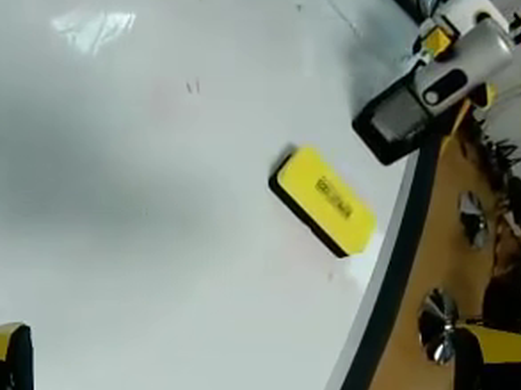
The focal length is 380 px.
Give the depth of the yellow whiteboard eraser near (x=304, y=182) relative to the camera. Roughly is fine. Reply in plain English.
The yellow whiteboard eraser near (x=304, y=182) appears at a camera distance of 33 centimeters.
